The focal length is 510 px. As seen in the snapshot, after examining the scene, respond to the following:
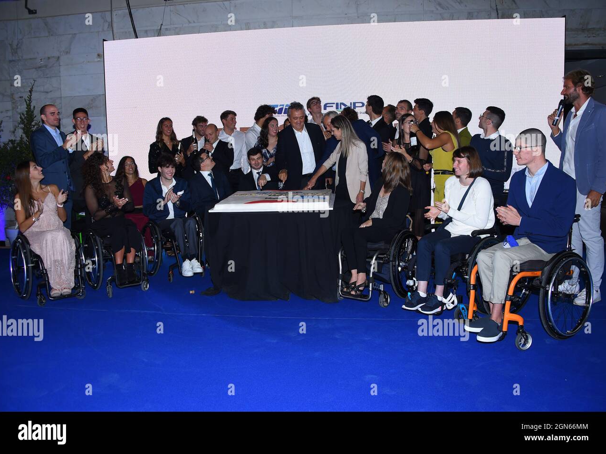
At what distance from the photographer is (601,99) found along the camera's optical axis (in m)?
8.49

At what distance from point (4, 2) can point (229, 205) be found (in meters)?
6.10

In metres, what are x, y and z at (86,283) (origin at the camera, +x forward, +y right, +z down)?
(4.81, -2.02, 0.53)

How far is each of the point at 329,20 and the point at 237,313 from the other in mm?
4788

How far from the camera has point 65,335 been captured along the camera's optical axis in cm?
349

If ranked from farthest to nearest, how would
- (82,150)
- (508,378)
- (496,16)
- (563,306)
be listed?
1. (496,16)
2. (82,150)
3. (563,306)
4. (508,378)

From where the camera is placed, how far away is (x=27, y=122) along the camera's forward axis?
6.72 m

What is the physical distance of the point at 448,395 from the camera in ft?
8.27

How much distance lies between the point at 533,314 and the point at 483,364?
107 cm

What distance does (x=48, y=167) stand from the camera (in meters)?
4.80

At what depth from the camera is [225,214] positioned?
159 inches

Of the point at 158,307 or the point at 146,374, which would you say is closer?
the point at 146,374

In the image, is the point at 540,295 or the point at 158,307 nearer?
the point at 540,295

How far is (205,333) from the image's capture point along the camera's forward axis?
3.47 metres

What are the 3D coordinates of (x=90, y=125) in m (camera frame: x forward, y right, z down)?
(7.52, -3.11, -1.49)

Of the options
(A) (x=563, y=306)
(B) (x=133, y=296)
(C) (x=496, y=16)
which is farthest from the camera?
(C) (x=496, y=16)

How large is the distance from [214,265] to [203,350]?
111cm

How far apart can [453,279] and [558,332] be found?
0.77m

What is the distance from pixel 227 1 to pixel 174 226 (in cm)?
405

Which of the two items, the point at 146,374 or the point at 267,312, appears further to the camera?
the point at 267,312

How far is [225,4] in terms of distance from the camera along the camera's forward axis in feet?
23.7

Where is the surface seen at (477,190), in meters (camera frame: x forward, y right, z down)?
(3.56, 1.21, -0.25)

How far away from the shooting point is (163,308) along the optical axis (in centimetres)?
400
